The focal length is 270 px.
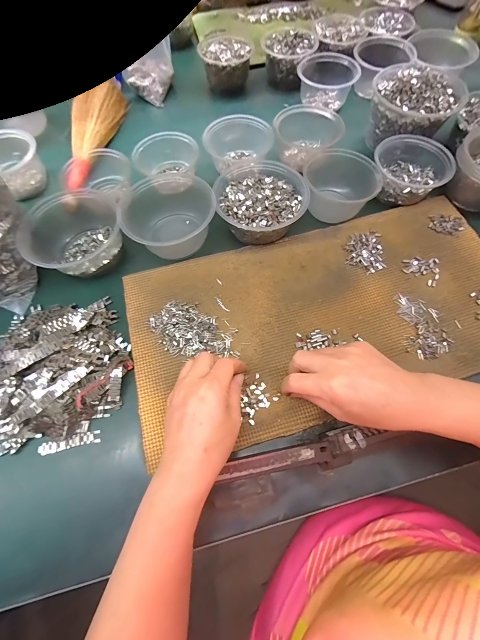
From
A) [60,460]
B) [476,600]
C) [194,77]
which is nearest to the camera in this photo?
[476,600]

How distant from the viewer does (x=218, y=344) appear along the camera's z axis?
1.116 ft

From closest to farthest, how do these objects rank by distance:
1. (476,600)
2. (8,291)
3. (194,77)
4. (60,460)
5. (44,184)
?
(476,600), (60,460), (8,291), (44,184), (194,77)

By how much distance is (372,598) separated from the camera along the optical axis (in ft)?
0.655

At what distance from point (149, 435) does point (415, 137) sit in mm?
564

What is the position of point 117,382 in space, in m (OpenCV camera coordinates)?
(-0.147, 0.075, 0.321)

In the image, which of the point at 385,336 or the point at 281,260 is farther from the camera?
the point at 281,260

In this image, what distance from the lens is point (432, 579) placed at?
0.204 metres

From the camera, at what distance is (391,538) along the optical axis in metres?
0.294

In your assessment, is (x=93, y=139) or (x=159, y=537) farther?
(x=93, y=139)

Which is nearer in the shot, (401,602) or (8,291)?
(401,602)

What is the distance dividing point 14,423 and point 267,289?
1.116 ft

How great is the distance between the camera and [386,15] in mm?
554

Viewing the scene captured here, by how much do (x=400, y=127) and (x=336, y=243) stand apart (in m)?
0.221

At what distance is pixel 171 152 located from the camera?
507mm

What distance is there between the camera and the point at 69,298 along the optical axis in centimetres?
38.7

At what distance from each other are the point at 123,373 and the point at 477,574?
0.364 metres

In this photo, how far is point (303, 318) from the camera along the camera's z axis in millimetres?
357

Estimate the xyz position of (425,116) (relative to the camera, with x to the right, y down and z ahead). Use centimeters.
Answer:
(28.0, -30.8, 40.3)

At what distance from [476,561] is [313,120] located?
68.7cm

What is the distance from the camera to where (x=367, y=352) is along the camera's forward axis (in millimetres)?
260

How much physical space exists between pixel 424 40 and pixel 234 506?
2.784 ft

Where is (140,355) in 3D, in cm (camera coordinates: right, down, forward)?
(-12.7, 4.5, 34.0)
